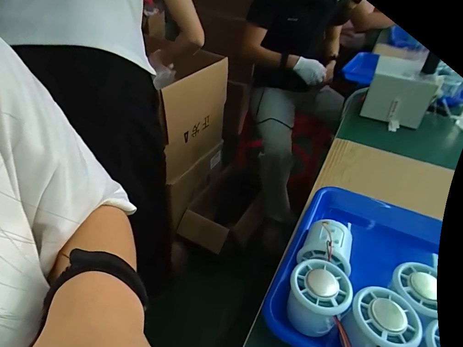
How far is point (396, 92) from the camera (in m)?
0.62
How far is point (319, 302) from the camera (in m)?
0.27
